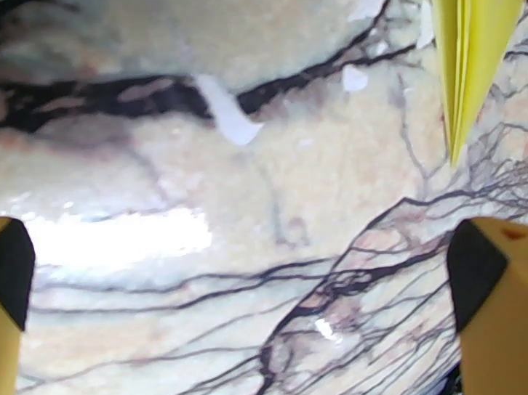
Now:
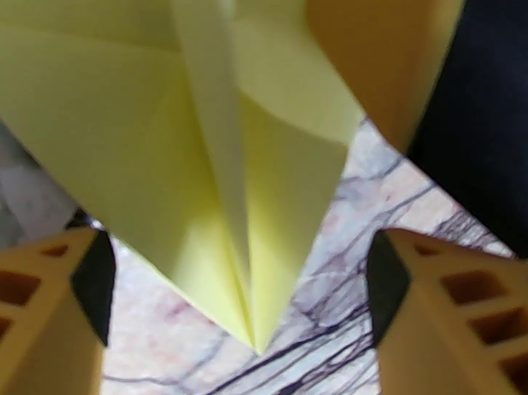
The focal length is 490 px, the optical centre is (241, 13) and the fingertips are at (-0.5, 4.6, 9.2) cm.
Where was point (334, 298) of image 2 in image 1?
[480, 167]
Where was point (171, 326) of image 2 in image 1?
[438, 128]
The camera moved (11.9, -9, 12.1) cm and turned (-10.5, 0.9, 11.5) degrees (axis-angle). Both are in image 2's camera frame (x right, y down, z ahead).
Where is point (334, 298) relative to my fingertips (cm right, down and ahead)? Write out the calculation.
In image 1: (480, 167)
Lens distortion: too large to triangulate
Estimated depth: about 15.3 cm
Right of the camera: about 3.4 cm
Down from the camera: about 10.5 cm
Offset = (right, down, depth) - fingertips = (3.4, 10.5, 15.3) - (-0.5, 4.6, 9.2) = (3.9, 5.9, 6.1) cm
Between the fingers? no
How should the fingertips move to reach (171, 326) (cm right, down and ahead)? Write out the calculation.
In image 1: (438, 128)
Lens distortion: too large to triangulate
Estimated depth: about 11.0 cm
Right of the camera: about -1.9 cm
Down from the camera: about 8.5 cm
Offset = (right, down, depth) - fingertips = (-1.9, 8.5, 11.0) - (-0.5, 4.6, 9.2) = (-1.4, 3.9, 1.8) cm
Between the fingers? no
